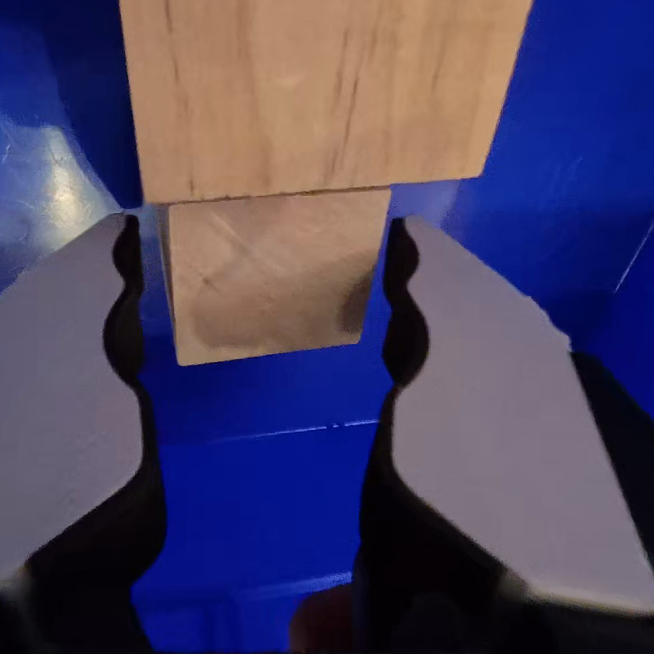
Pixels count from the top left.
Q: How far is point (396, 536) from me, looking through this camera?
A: about 0.075 metres
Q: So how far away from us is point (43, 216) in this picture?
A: about 0.138 metres
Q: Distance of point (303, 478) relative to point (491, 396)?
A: about 0.133 metres
